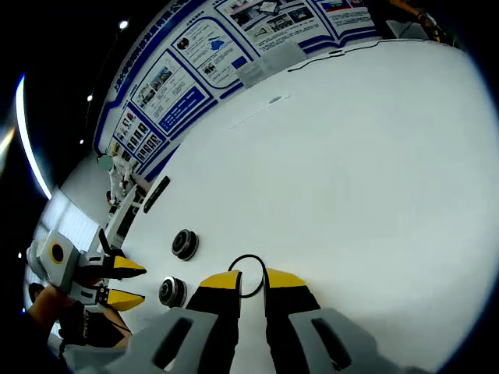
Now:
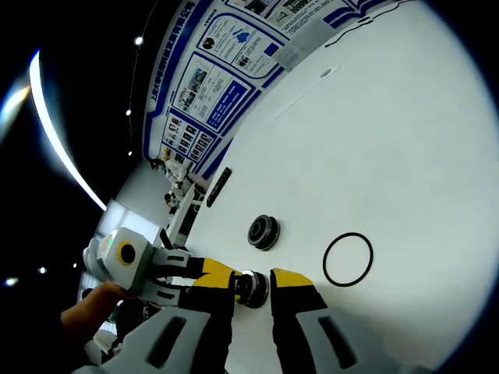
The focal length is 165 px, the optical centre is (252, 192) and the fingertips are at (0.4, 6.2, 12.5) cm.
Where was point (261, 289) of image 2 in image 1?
[179, 293]
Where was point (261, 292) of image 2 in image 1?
[179, 296]
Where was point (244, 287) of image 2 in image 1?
[165, 291]
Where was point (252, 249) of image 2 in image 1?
[174, 258]
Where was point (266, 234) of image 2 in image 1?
[185, 247]
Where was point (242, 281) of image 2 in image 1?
[164, 285]
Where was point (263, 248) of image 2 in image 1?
[183, 258]
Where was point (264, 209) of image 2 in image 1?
[191, 223]
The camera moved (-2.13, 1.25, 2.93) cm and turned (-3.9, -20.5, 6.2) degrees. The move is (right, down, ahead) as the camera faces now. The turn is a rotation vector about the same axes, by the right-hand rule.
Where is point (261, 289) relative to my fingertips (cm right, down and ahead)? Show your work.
Match in image 1: (179, 293)
Lens distortion: too large to triangulate
Depth by eye ≈ 14.7 cm
Right of the camera ≈ 0.9 cm
Down from the camera ≈ 9.8 cm
From the fingertips = (right, down, depth) - fingertips = (0.9, 9.8, 14.7) - (0.4, 6.2, 12.5) = (0.5, 3.6, 2.2) cm
Between the fingers? no
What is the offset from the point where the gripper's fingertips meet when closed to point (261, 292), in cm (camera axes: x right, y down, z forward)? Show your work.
Match in image 1: (179, 296)
Lens distortion: too large to triangulate
Depth by eye ≈ 14.5 cm
Right of the camera ≈ 0.9 cm
Down from the camera ≈ 10.1 cm
From the fingertips = (right, down, depth) - fingertips = (0.9, 10.1, 14.5) - (0.4, 6.2, 12.5) = (0.5, 3.9, 2.0) cm
Between the fingers? no
